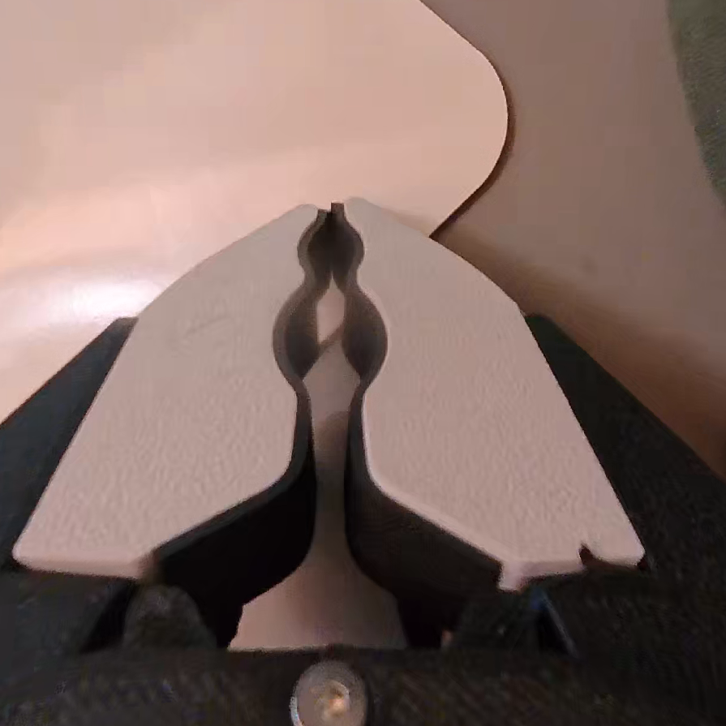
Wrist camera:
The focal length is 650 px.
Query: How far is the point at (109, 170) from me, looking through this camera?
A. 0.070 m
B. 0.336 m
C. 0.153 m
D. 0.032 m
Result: C
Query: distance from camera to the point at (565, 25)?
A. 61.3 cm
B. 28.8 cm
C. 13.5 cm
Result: C
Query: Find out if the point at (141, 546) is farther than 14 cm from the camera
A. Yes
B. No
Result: B
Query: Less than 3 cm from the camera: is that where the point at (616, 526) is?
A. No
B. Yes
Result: A
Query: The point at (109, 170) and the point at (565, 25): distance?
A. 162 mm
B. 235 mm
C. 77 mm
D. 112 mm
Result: D
